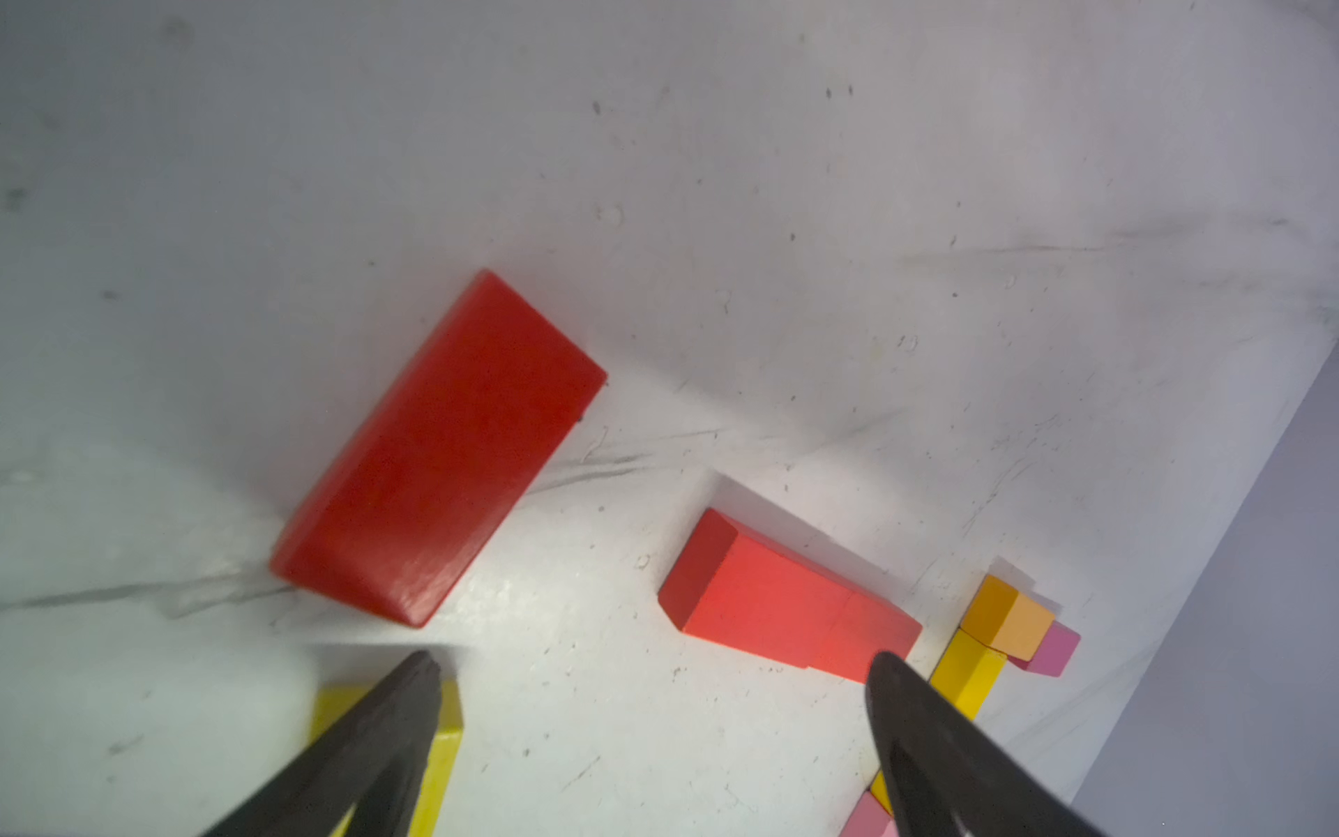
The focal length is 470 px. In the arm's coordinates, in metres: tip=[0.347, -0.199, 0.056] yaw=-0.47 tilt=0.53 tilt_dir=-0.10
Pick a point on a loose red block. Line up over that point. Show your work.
Loose red block: pixel (443, 450)
Where the gripper would land: (595, 580)
Gap right in the picture ≈ -0.033 m
Gap up in the picture ≈ 0.046 m
Picture right, in the arm's axes = (cos(yaw), sin(yaw)) = (cos(-0.47), sin(-0.47)) = (0.892, -0.453)
Picture up, in the arm's axes = (-sin(yaw), cos(yaw)) = (0.453, 0.892)
Move = gap right × picture right + gap up × picture up = -0.033 × (0.892, -0.453) + 0.046 × (0.453, 0.892) = (-0.009, 0.056) m
New position = tip + move = (0.347, -0.199) + (-0.009, 0.056) = (0.338, -0.143) m
Distance to move = √((-0.009)² + 0.056²) = 0.057 m
Already lined up (within 0.02 m)? 0.057 ≥ 0.02, so no
